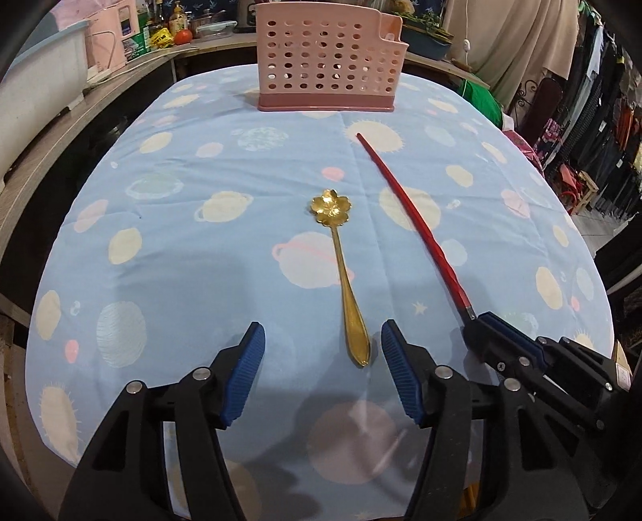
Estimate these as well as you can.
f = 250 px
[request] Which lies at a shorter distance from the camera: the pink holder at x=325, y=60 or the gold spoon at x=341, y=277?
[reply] The gold spoon.
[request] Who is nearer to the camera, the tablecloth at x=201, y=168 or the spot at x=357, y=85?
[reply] The tablecloth at x=201, y=168.
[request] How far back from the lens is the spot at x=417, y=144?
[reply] 24.3 centimeters.
